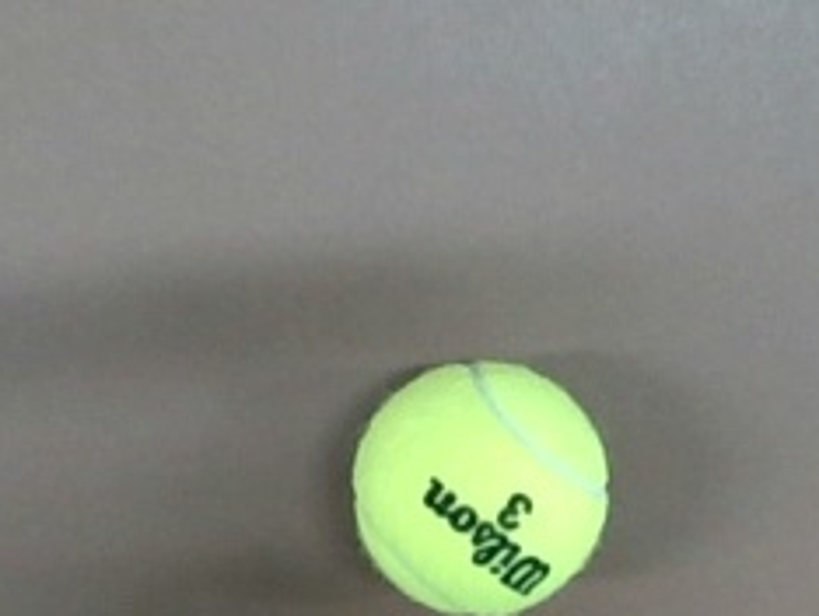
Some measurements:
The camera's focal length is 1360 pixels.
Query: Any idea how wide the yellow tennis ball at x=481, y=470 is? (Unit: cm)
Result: It measures about 6.5 cm.
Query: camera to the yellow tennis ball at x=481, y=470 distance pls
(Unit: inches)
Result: I'd say 13.3 in.
